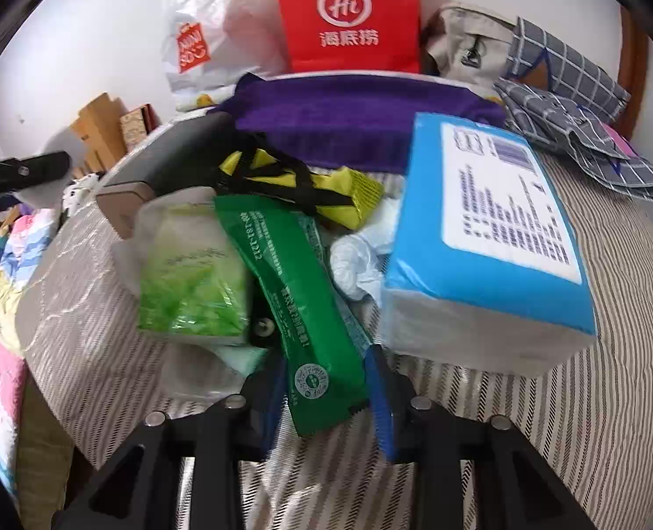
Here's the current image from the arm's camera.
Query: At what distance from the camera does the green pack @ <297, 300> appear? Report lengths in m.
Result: approximately 0.117 meters
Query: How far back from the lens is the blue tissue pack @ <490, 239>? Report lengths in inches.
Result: approximately 3.3 inches
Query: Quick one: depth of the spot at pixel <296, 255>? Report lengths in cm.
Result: approximately 12.7 centimeters
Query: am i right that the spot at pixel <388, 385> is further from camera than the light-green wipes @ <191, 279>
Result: no
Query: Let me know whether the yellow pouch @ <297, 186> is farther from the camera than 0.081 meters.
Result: yes
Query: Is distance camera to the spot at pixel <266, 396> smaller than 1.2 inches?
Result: no
